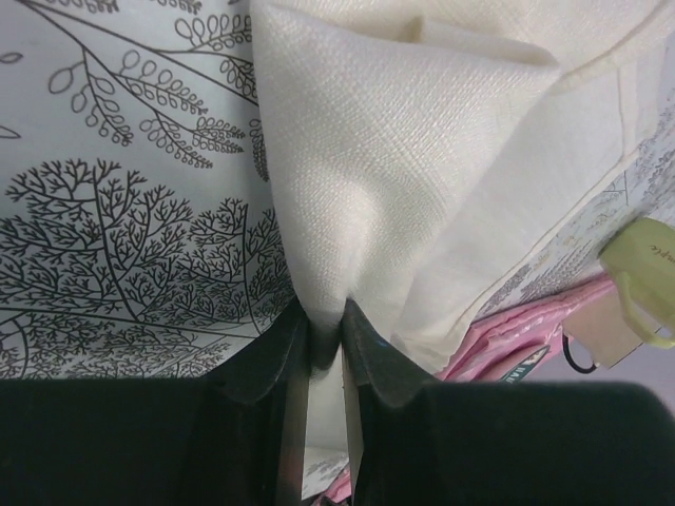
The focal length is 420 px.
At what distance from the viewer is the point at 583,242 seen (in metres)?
0.35

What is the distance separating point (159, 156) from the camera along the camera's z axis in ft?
0.28

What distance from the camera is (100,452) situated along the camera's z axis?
0.03 m

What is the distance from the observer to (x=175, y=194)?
0.09m

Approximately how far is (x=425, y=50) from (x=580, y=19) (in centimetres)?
7.9

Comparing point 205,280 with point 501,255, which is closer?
point 205,280

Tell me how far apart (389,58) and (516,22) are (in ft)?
0.18

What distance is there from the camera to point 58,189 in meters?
0.08

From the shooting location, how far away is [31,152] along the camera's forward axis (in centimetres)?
7.0

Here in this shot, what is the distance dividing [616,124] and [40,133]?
0.25 m

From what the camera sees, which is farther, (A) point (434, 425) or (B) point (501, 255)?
(B) point (501, 255)

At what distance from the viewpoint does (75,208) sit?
81 millimetres

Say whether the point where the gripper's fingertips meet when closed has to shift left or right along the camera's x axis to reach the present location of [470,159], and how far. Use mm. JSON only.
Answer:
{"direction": "right", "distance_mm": 42}

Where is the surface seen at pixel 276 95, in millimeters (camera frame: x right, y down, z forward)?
(-11, -34, 86)

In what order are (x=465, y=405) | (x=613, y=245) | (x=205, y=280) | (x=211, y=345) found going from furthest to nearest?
(x=613, y=245) → (x=211, y=345) → (x=205, y=280) → (x=465, y=405)

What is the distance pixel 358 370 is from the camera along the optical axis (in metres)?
0.09

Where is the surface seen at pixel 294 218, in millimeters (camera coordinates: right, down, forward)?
(-9, -10, 107)

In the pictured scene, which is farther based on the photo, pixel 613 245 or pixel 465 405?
pixel 613 245

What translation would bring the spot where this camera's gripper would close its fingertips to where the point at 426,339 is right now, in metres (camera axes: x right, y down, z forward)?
(0.065, 0.037, 0.123)

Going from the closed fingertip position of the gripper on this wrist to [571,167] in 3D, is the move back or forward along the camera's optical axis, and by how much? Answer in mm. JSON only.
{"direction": "forward", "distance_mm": 68}

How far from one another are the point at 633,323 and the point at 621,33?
0.31 metres

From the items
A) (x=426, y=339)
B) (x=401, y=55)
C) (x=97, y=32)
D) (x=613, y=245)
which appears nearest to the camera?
(x=97, y=32)

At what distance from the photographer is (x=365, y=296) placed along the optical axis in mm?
146

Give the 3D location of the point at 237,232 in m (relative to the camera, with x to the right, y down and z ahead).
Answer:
(-0.024, -0.007, 0.111)

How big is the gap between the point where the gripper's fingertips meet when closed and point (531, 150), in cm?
11.5

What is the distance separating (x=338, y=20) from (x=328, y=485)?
466 mm

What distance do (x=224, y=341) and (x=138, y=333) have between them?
0.03 m
